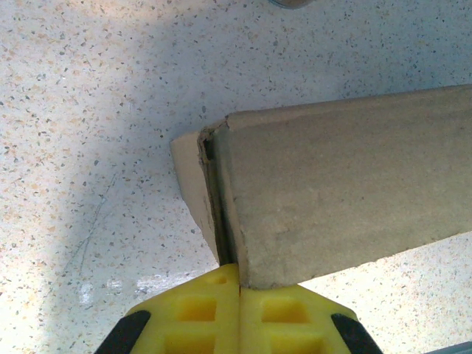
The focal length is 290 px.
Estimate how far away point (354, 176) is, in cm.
8.8
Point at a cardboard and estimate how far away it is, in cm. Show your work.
Pixel: (300, 193)
Opposite edges: (320, 103), (340, 269)
Span in the image = sqrt((340 - 320)^2 + (269 - 103)^2) = 167 px
Real span ≈ 5.1 cm
Distance from the camera = focal length * real span / span in the image = 290 * 5.1 / 167 = 8.9 cm
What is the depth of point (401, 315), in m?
0.337
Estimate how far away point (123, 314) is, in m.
0.246
